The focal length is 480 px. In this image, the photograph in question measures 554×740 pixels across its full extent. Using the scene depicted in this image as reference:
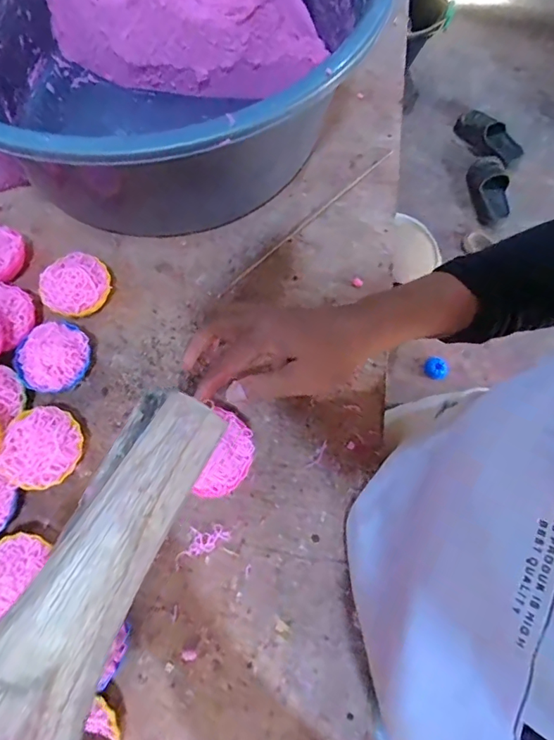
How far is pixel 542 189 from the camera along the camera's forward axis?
56.07 inches

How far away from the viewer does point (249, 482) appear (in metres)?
0.407

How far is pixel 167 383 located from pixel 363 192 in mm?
276

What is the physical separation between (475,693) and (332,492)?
0.179 m

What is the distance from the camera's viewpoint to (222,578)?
389 millimetres

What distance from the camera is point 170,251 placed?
451 mm

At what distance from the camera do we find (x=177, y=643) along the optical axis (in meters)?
0.378

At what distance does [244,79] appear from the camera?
472mm

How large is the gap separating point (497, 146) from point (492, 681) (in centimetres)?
161.8

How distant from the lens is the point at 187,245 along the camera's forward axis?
17.87 inches

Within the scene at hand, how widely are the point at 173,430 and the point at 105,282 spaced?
11.60 inches

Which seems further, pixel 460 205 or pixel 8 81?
pixel 460 205

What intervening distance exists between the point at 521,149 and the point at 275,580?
5.083 ft

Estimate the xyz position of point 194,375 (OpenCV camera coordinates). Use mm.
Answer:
(-75, 1, 427)

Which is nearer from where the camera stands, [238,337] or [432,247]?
[238,337]

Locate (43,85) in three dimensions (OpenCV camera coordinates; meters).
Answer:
(-0.269, -0.327, 0.486)

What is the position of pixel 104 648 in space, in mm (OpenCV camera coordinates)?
(-52, 79, 152)

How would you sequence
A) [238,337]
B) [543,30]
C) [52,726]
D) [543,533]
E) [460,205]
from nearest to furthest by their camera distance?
[52,726]
[543,533]
[238,337]
[460,205]
[543,30]

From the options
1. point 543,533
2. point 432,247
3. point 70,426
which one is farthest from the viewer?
point 432,247

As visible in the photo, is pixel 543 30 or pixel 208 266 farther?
pixel 543 30

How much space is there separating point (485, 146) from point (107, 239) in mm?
1485

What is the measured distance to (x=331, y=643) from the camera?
0.384 m

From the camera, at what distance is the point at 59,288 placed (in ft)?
1.318
